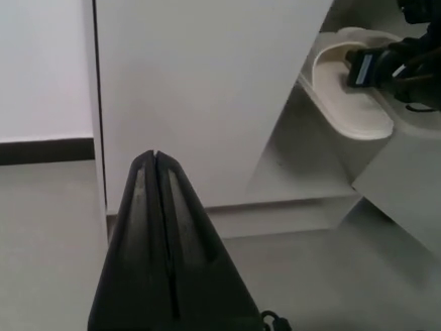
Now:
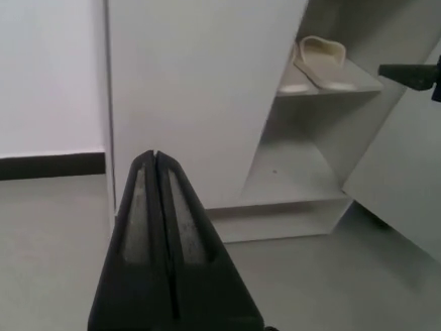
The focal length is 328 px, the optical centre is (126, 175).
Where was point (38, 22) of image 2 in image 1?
out of view
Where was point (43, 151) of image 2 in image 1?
[28, 137]
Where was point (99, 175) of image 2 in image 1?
[86, 161]
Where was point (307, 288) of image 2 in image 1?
[308, 288]
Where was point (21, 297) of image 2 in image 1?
[4, 298]
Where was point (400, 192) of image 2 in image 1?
[420, 196]
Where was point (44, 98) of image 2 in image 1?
[26, 79]
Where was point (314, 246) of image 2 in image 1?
[317, 243]
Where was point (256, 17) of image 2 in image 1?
out of view
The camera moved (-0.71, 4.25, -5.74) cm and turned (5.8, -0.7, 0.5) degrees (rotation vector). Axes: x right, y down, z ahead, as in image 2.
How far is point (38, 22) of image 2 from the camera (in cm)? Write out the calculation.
In image 1: out of view, so can't triangulate
Depth ≈ 54.3 cm
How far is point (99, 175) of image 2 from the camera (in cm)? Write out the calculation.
In image 1: (86, 161)
Lens distortion: small
Corrected for the turn = (86, 161) rotated by (-5.8, 0.7, -0.5) degrees = (90, 195)
Parallax in y = 195 − 175 = 20 px
Pixels from centre = 195 − 175 = 20 px
Depth = (focal length × move down − pixels from centre × move ahead) / parallax = (328 × 4.25 − 20 × (-5.74)) / 20 = (1394 − (-114.8)) / 20 = 1508.8 / 20 = 75.4 cm
